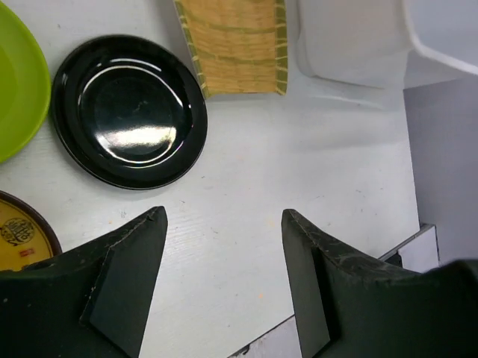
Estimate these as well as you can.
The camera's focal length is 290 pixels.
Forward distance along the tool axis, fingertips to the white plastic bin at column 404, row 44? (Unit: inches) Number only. 8.9
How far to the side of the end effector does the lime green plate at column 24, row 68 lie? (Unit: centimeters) left by 16.6
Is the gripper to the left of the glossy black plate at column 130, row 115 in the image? No.
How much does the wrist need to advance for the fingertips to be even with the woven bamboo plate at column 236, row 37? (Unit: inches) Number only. 11.2
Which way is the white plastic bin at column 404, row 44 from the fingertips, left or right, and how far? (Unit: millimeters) right by 185
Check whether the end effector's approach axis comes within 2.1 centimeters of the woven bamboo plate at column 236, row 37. No.
